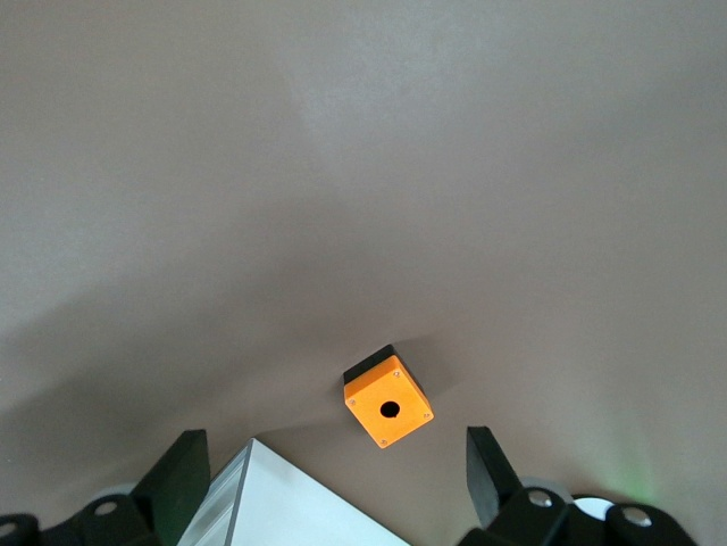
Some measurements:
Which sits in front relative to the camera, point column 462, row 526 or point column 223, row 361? Point column 223, row 361
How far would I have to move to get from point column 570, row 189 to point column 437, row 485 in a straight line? About 41.9 cm
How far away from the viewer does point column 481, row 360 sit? About 54.7 cm
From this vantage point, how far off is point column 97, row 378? About 51.6 cm
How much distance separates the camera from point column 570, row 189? About 49.4 cm
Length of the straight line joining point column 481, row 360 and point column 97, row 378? About 46.3 cm
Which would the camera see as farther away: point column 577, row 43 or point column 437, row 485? Point column 437, row 485
